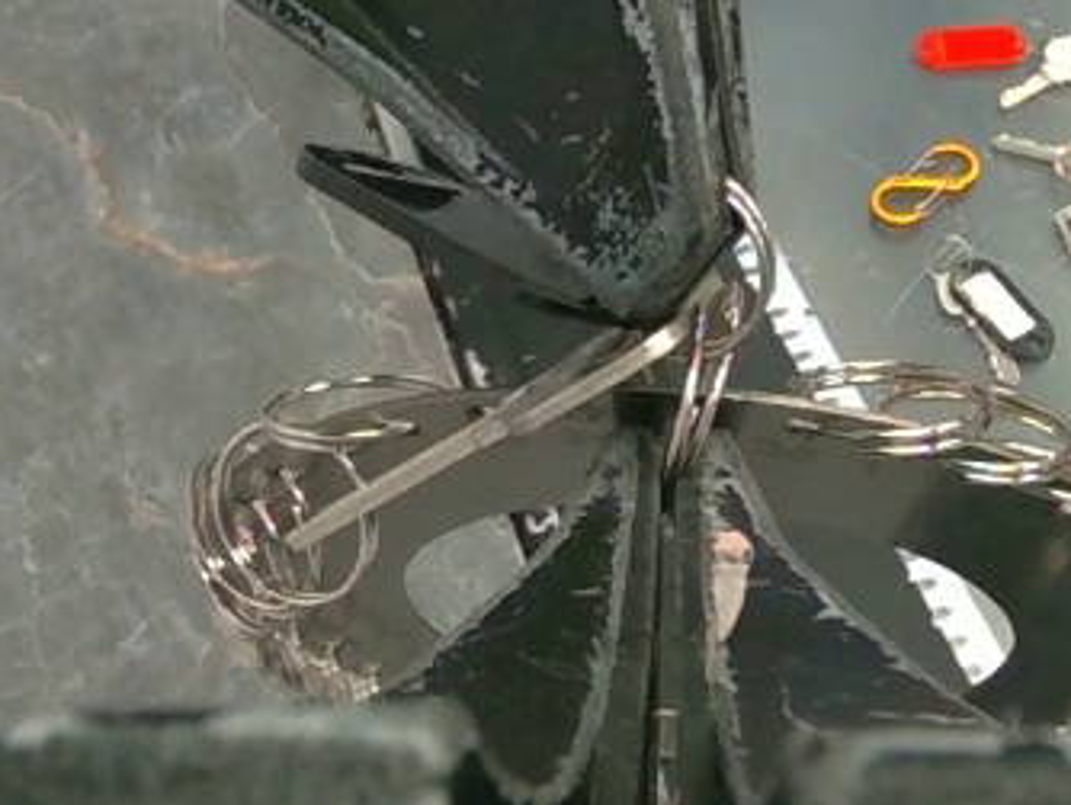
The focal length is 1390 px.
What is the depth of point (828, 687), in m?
0.082
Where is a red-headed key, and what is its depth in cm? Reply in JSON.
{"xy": [960, 49], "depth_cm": 60.0}
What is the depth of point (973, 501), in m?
0.149
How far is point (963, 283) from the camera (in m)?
0.524
